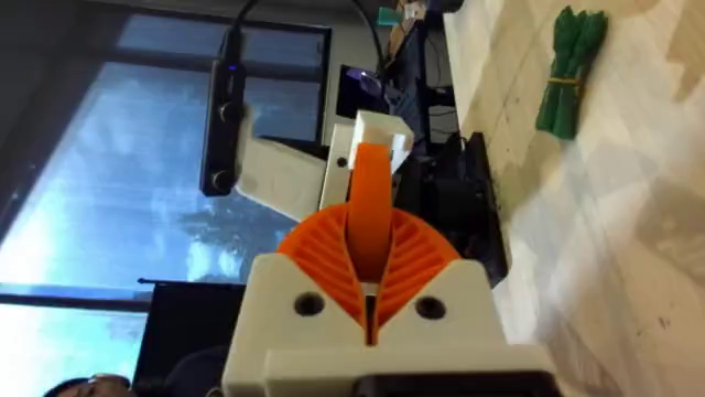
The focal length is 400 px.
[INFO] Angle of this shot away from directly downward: 85°
